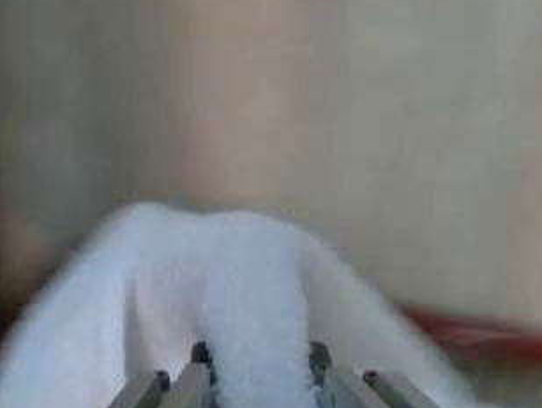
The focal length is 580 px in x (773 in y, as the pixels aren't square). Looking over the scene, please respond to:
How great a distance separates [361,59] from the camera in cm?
34.7

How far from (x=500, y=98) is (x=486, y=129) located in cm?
1.7

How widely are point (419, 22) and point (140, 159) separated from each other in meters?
0.209

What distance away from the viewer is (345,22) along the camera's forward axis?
13.37 inches

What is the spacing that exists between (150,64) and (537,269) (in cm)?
27.4

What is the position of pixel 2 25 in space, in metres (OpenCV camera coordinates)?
(-0.182, -0.091, 0.371)

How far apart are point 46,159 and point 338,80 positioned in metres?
0.224

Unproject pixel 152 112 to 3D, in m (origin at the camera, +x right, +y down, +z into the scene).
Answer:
(-0.084, -0.049, 0.397)

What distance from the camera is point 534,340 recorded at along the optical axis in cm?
41.0

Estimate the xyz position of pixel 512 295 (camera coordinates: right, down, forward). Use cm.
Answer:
(16.2, 4.6, 39.8)

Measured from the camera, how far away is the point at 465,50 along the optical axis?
1.089 ft

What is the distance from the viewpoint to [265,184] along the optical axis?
0.403 metres

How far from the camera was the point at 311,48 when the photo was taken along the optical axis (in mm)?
352

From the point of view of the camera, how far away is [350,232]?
40.4 centimetres

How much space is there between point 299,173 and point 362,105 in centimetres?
5.9

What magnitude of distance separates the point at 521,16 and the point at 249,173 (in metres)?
0.184

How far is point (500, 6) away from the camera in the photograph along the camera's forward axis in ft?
1.042

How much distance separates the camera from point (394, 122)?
1.185 feet
